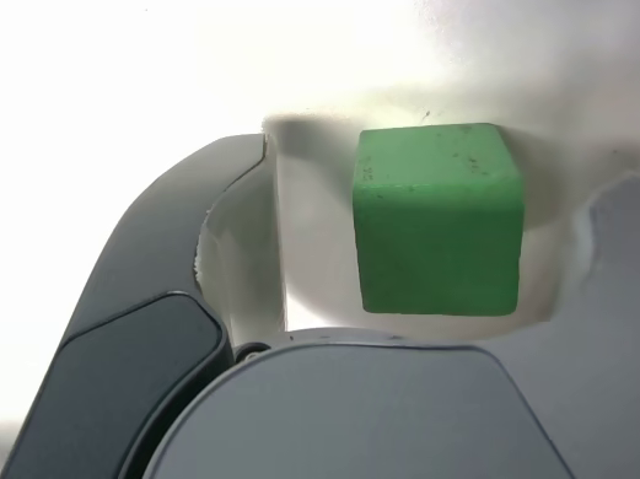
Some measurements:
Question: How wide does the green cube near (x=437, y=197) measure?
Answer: 3.8 centimeters

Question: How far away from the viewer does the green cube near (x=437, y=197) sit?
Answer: 10.9 centimeters

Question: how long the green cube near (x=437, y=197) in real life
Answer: 5.3 centimeters

